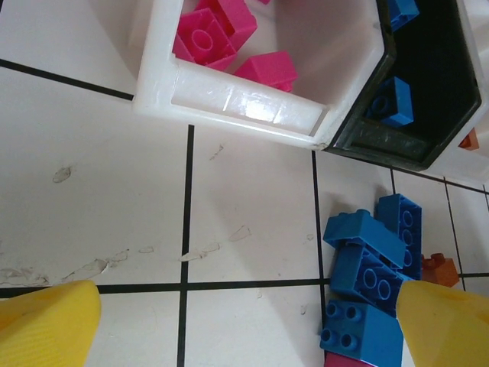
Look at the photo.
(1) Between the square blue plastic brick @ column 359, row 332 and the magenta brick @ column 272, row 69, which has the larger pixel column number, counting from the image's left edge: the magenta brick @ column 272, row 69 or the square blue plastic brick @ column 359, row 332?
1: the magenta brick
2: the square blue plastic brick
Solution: 2
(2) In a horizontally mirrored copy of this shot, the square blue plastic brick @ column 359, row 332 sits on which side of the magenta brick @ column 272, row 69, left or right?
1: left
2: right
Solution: 1
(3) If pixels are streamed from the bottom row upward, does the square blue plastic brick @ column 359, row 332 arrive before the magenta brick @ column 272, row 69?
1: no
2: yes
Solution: 2
